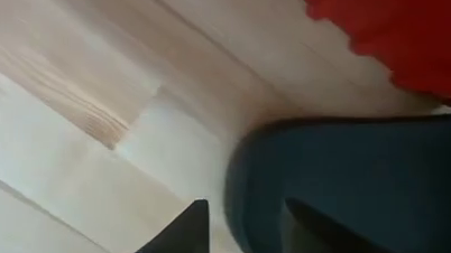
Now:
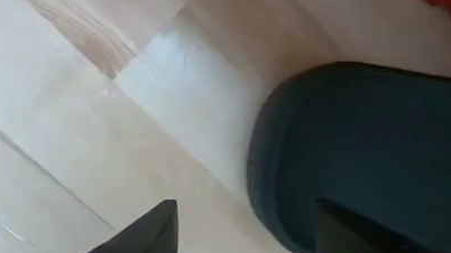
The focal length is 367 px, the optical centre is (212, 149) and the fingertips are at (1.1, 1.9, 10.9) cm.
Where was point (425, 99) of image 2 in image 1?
[358, 136]
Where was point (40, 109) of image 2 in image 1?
[58, 179]
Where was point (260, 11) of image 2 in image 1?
[221, 79]
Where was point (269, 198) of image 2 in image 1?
[241, 228]
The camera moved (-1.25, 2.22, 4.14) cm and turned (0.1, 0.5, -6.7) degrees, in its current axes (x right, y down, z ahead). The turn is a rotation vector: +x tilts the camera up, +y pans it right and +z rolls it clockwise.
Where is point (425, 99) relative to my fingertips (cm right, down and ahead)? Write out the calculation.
Match in image 1: (358, 136)
Lens distortion: small
Without the rotation = (358, 136) rotated by (-0.1, -0.5, 6.7) degrees = (355, 154)
Disparity in x = 355 - 425 = -70 px
Pixels from centre = 355 - 212 = 143 px
Depth = (focal length * move right - pixels from centre * move ahead) / disparity = (367 * (-1.25) - 143 * 4.14) / (-70) = (-458.75 - 592.02) / (-70) = -1050.77 / (-70) = 15.0 cm
Right of the camera = (x - centre x) * depth / focal length = (425 - 212) * 15.0 / 367 = 8.7 cm
Down from the camera = (y - centre y) * depth / focal length = (99 - 149) * 15.0 / 367 = -2.0 cm
Offset = (right, down, depth) - fingertips = (8.7, -2.0, 15.0) - (1.1, 1.9, 10.9) = (7.6, -3.9, 4.1) cm
Between the fingers? no
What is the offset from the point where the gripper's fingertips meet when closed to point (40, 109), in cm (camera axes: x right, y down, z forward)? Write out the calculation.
Match in image 1: (58, 179)
Lens distortion: small
Without the rotation = (58, 179) rotated by (-0.1, -0.5, 6.7) degrees = (52, 161)
Disparity in y = 161 - 109 = 52 px
Pixels from centre = 161 - 149 = 12 px
Depth = (focal length * move down - pixels from centre * move ahead) / disparity = (367 * 2.22 - 12 * 4.14) / 52 = (814.74 - 49.68) / 52 = 765.06 / 52 = 14.7 cm
Right of the camera = (x - centre x) * depth / focal length = (40 - 212) * 14.7 / 367 = -6.9 cm
Down from the camera = (y - centre y) * depth / focal length = (109 - 149) * 14.7 / 367 = -1.6 cm
Offset = (right, down, depth) - fingertips = (-6.9, -1.6, 14.7) - (1.1, 1.9, 10.9) = (-8.0, -3.5, 3.8) cm
Between the fingers? no
